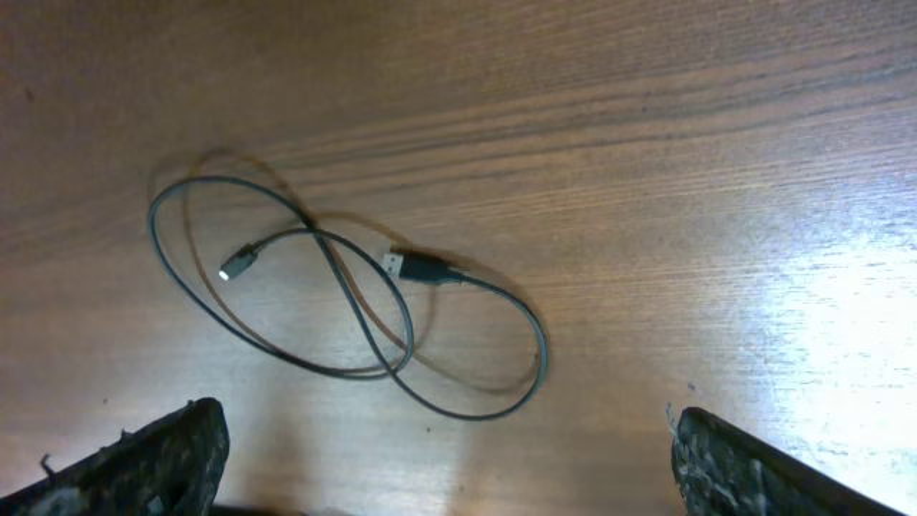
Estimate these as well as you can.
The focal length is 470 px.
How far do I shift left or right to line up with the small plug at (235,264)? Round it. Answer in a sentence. Taken left-right from the claw, the small plug at (235,264) is located 6 in to the left.
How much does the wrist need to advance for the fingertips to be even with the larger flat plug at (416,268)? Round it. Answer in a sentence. Projected onto the approach axis, the distance from the fingertips to the larger flat plug at (416,268) comes to 7 in.
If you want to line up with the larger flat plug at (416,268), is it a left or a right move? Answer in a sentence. Relative to the end effector, the larger flat plug at (416,268) falls on the left.
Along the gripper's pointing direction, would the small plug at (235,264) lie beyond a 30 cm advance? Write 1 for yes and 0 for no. 0
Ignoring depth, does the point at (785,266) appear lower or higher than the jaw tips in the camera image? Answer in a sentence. The point at (785,266) is higher in the camera image.
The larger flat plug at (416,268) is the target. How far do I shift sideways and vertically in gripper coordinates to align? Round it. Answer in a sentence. To line the gripper up with the larger flat plug at (416,268) in its own frame, it should move 1 in to the left and 2 in down.
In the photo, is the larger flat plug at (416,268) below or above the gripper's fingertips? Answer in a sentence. In the photo, the larger flat plug at (416,268) is above the gripper's fingertips.
